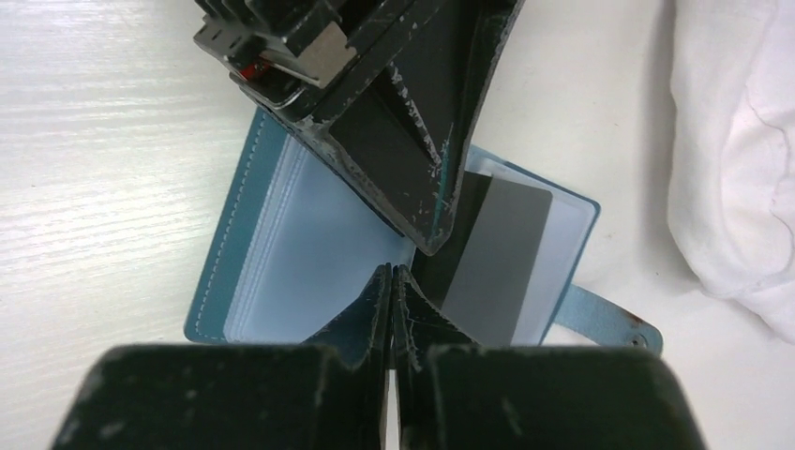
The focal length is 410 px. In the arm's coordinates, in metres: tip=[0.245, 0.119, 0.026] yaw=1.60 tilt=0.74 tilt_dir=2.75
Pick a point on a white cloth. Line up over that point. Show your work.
White cloth: at (732, 79)
Spot straight below the gripper: (375, 257)
Error right in the image ≈ 0.141 m
Error up in the image ≈ 0.071 m
Image right, in the arm's axes = (cos(yaw), sin(yaw)) = (cos(1.60), sin(1.60)) = (-0.029, 1.000)
Image up, in the arm's axes = (-sin(yaw), cos(yaw)) = (-1.000, -0.029)
Move = error right * image right + error up * image up = 0.141 * (-0.029, 1.000) + 0.071 * (-1.000, -0.029) = (-0.075, 0.139) m
Goal = tip + move = (0.245, 0.119) + (-0.075, 0.139) = (0.170, 0.258) m
Length of the move = sqrt((-0.075)^2 + 0.139^2) = 0.158 m
Lined up already (within 0.02 m)? 0.158 >= 0.02, so no
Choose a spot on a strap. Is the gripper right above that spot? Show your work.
Strap: at (592, 316)
Spot straight below the gripper: (375, 257)
Error right in the image ≈ 0.114 m
Error up in the image ≈ -0.042 m
Image right, in the arm's axes = (cos(yaw), sin(yaw)) = (cos(1.60), sin(1.60)) = (-0.029, 1.000)
Image up, in the arm's axes = (-sin(yaw), cos(yaw)) = (-1.000, -0.029)
Move = error right * image right + error up * image up = 0.114 * (-0.029, 1.000) + (-0.042) * (-1.000, -0.029) = (0.039, 0.115) m
Goal = tip + move = (0.245, 0.119) + (0.039, 0.115) = (0.284, 0.234) m
Length of the move = sqrt(0.039^2 + 0.115^2) = 0.121 m
Lined up (within 0.02 m)? 0.121 >= 0.02, so no
